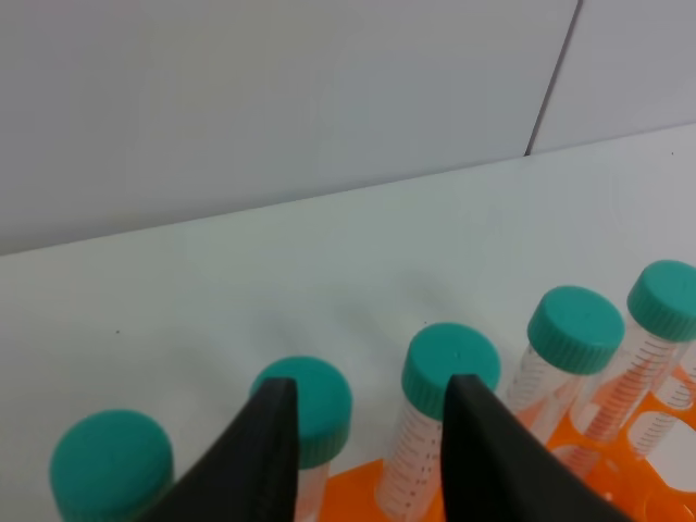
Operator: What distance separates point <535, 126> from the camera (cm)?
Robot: 48.1 centimeters
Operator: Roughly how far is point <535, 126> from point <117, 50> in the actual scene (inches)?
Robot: 11.7 inches
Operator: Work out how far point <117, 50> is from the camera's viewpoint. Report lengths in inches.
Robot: 12.1 inches
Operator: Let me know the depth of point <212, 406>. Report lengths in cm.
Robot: 29.6 centimeters
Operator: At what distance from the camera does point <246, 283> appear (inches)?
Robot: 14.1 inches
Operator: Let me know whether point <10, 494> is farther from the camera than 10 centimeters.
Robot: yes
